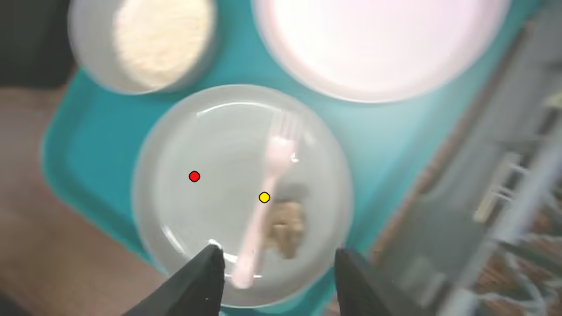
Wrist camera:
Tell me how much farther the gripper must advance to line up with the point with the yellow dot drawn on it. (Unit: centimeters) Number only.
13.7

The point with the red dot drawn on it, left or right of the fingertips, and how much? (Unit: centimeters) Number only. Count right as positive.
-7.8

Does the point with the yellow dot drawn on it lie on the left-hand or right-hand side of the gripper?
left

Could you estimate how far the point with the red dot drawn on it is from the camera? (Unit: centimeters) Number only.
26.1

